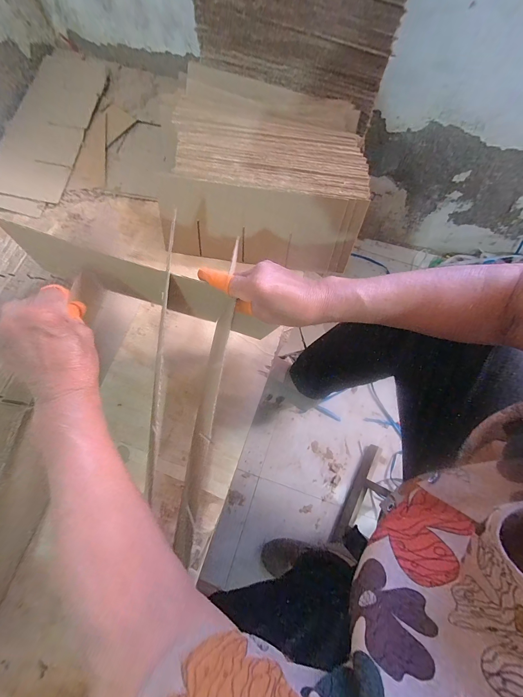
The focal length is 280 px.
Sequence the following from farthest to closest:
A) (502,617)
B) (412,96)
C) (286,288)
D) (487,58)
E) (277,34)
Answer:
(412,96) → (487,58) → (277,34) → (286,288) → (502,617)

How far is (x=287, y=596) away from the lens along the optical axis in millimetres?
444

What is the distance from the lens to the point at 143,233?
0.55 meters

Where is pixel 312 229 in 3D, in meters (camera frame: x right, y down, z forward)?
(0.088, -0.207, 0.477)

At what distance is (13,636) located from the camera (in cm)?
35.2

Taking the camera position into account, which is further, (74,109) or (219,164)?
(74,109)

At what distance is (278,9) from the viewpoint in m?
0.42

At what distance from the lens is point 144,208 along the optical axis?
570 millimetres

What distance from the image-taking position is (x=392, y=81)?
0.58 metres

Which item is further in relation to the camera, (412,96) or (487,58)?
(412,96)

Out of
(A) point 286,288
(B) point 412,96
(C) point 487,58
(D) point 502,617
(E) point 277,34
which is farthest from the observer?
(B) point 412,96

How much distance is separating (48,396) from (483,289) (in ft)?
1.36

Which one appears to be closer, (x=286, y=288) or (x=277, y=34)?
(x=286, y=288)

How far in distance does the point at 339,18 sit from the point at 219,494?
742 millimetres

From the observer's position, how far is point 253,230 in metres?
0.49

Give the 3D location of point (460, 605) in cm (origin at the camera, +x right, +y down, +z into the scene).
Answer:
(13.0, 16.8, 18.0)

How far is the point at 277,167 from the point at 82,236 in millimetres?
404

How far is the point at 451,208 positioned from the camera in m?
0.79

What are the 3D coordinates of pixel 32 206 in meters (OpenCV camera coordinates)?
(-0.475, -0.295, 0.572)

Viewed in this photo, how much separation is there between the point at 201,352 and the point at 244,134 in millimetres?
380

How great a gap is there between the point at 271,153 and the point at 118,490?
515 millimetres

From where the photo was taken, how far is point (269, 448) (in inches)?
29.71

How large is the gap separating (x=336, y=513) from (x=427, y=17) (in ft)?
3.38
